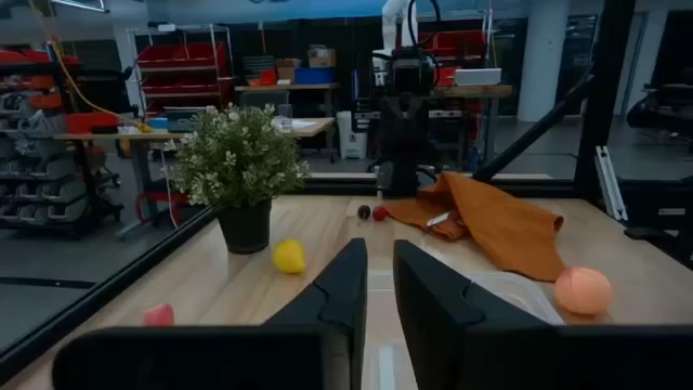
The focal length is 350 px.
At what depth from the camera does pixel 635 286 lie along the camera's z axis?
42.6cm

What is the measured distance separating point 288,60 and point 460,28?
2.448 metres

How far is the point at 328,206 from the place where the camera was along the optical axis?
28.51 inches

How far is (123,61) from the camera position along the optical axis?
518.3cm

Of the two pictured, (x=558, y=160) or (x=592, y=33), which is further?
(x=592, y=33)

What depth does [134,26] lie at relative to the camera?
16.751 ft

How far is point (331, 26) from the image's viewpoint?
5.019 meters

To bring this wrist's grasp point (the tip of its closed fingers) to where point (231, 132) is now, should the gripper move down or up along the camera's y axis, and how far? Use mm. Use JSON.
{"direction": "up", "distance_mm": 104}

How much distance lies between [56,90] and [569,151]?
5.260m

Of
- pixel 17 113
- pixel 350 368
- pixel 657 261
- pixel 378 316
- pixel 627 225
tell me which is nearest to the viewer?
pixel 350 368

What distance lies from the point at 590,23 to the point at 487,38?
2.346 m

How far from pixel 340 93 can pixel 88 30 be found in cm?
374.9

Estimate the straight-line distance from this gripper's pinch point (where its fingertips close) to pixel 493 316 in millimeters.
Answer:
51

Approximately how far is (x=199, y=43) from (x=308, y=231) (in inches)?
214.92

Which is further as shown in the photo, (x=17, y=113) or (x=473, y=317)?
(x=17, y=113)

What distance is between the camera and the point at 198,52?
5091mm

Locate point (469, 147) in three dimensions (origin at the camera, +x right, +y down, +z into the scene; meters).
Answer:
(1.309, -0.549, 3.813)

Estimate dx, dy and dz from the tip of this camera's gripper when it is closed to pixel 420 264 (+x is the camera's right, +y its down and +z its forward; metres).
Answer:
(0.008, -0.003, -0.023)

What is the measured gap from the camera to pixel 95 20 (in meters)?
4.971

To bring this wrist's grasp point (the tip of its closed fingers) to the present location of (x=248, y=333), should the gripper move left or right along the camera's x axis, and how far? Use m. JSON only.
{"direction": "left", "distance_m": 0.020}

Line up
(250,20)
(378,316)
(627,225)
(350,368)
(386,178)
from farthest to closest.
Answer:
(250,20), (386,178), (627,225), (378,316), (350,368)

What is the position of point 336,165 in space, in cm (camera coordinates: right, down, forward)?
(-17.1, -43.6, 463.9)

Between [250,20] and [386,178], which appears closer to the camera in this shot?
[386,178]

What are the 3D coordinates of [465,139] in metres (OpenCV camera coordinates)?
(1.220, -0.622, 3.686)

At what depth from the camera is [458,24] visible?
15.215 feet

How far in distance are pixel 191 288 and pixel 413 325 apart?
436 millimetres

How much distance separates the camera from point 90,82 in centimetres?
270.1
